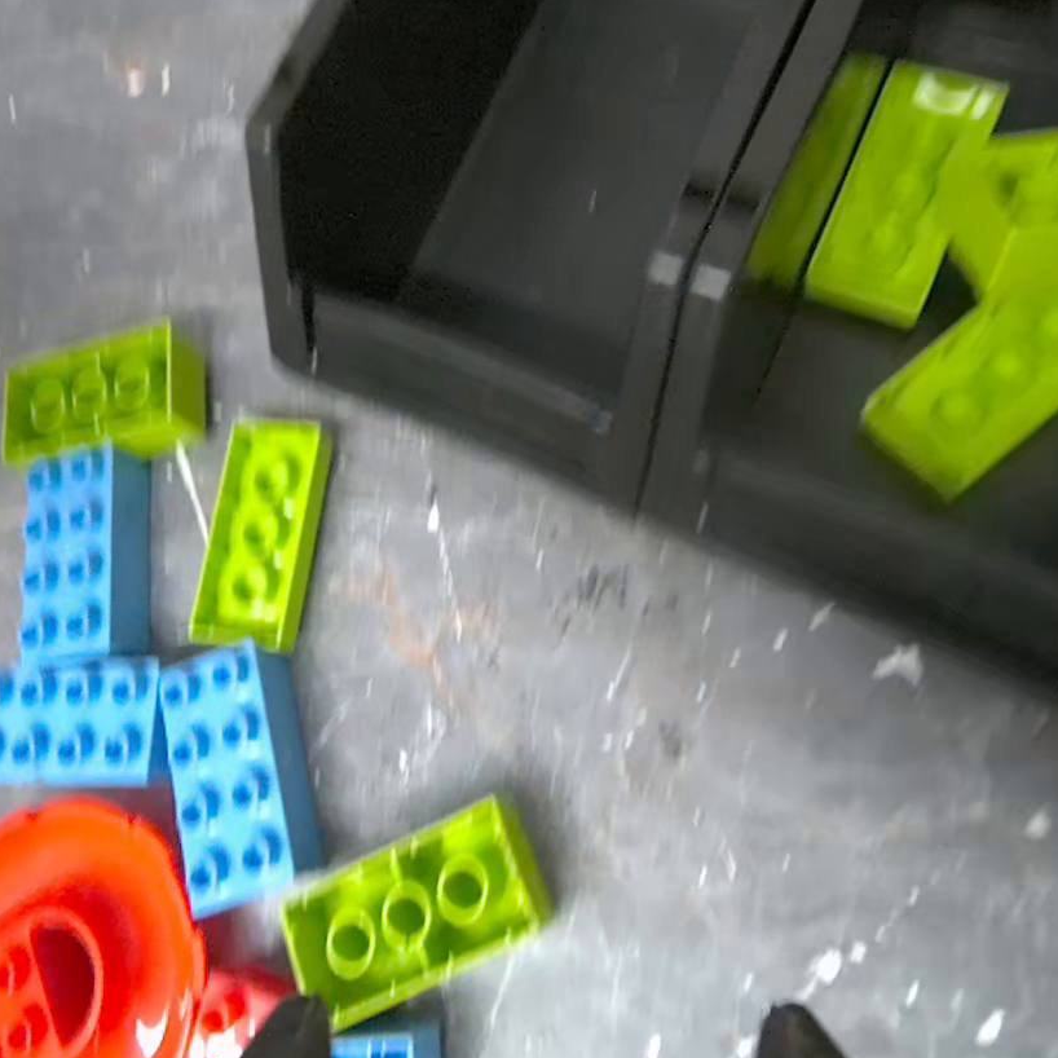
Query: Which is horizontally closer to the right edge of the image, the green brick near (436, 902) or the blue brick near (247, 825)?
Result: the green brick
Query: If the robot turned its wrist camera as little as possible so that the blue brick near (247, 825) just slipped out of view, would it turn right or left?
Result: right
